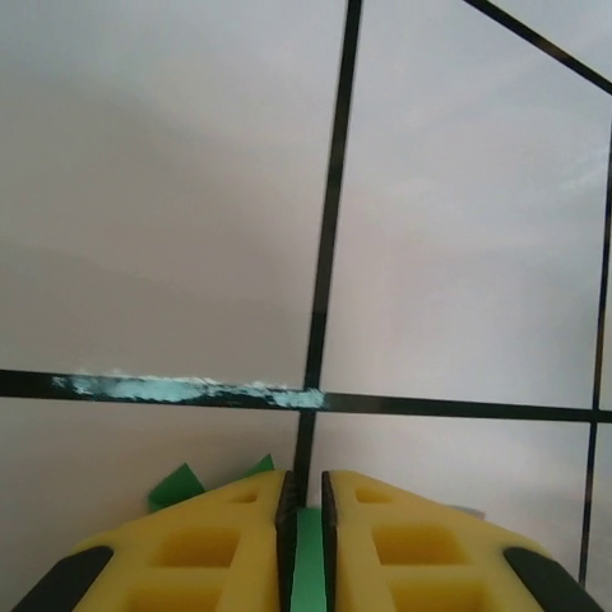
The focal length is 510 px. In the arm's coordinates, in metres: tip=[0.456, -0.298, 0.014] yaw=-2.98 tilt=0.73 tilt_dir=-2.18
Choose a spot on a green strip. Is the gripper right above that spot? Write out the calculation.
Green strip: pixel (305, 561)
Spot straight below the gripper: (295, 486)
Gap right in the picture: about 0.003 m
Gap up in the picture: about -0.015 m
Picture right, in the arm's axes = (cos(yaw), sin(yaw)) = (cos(-2.98), sin(-2.98)) = (-0.987, -0.161)
Picture up, in the arm's axes = (-sin(yaw), cos(yaw)) = (0.161, -0.987)
Move = gap right * picture right + gap up * picture up = 0.003 * (-0.987, -0.161) + (-0.015) * (0.161, -0.987) = (-0.005, 0.014) m
New position = tip + move = (0.456, -0.298) + (-0.005, 0.014) = (0.451, -0.284) m
Distance to move = sqrt((-0.005)^2 + 0.014^2) = 0.015 m
Lined up (within 0.02 m)? 0.015 < 0.02, so yes
